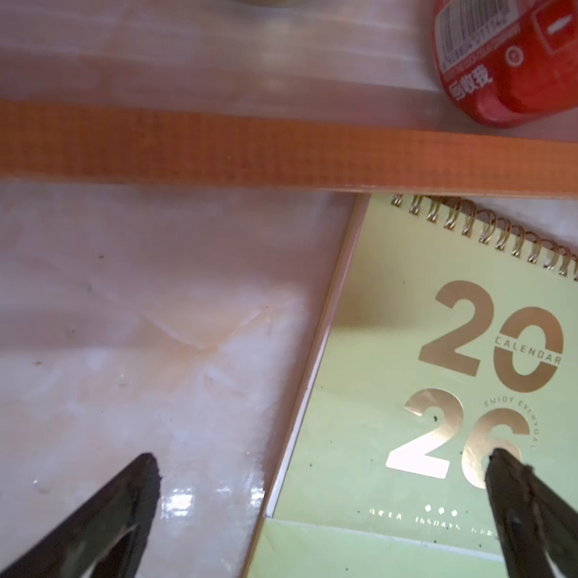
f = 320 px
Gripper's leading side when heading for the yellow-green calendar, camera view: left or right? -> right
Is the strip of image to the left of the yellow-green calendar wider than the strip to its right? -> yes
